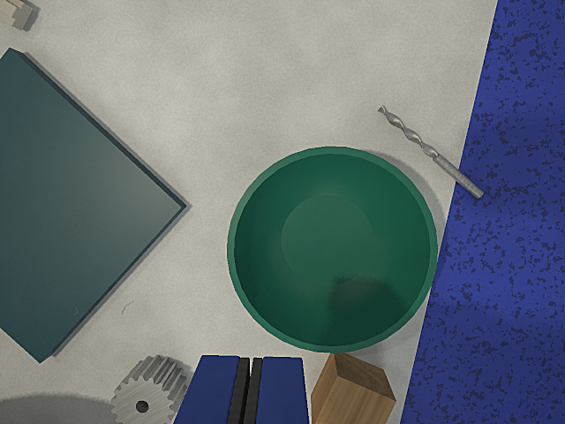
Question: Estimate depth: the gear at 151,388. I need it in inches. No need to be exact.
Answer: 7

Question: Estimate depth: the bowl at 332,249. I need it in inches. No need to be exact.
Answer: 7

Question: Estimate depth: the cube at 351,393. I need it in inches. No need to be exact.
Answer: 7

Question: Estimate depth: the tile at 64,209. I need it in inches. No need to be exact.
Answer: 7

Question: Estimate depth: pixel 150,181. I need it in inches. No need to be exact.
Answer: 7

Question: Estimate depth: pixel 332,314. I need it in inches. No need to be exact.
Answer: 7

